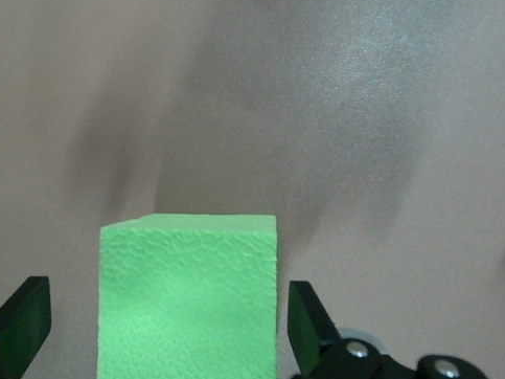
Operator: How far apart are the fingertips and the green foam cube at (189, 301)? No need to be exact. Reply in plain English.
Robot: The green foam cube at (189, 301) sits 3cm from the gripper's fingertips.
